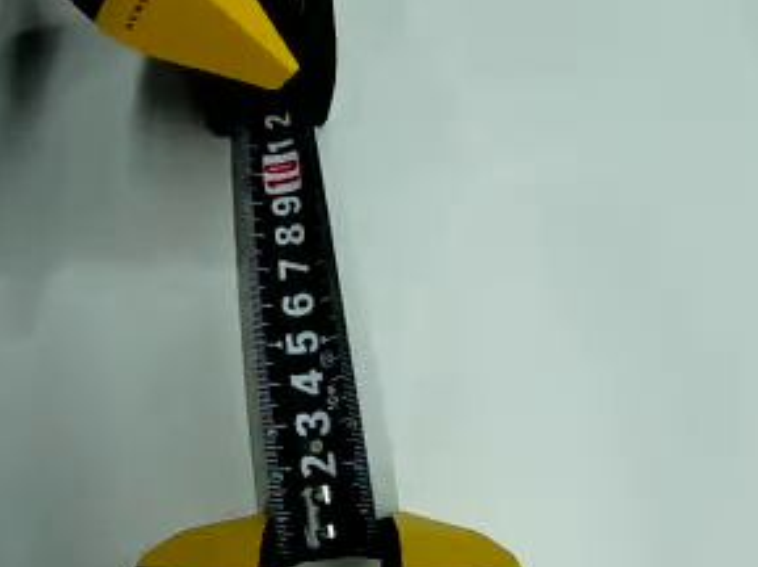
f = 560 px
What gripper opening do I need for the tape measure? about 2.3 cm
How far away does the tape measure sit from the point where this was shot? about 11.5 cm
